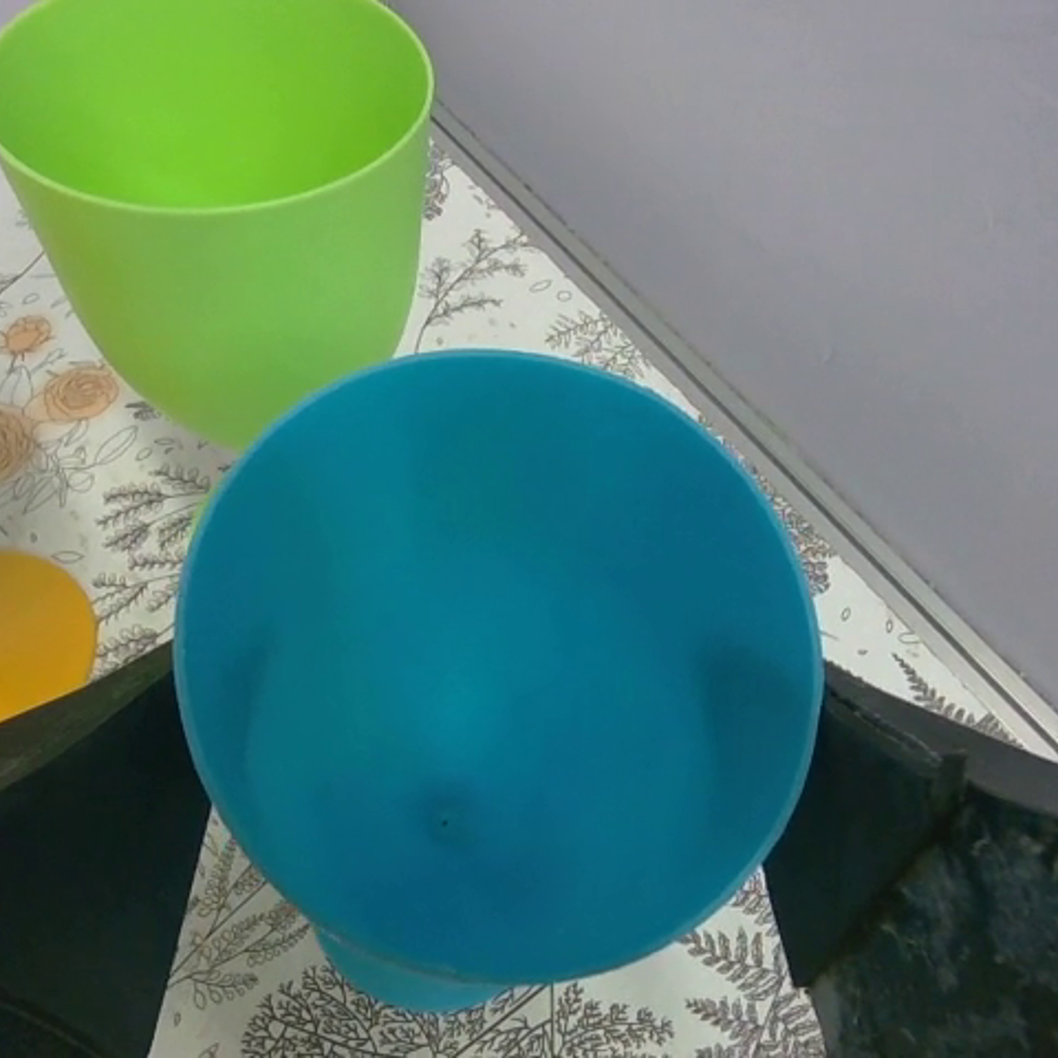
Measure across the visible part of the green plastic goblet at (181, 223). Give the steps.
True size ≈ 7.2 cm
Endpoints: (34, 223), (419, 223)
Apparent size = 419 - 34 = 385 px
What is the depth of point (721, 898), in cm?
9.7
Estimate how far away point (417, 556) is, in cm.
14.9
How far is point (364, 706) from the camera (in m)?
0.158
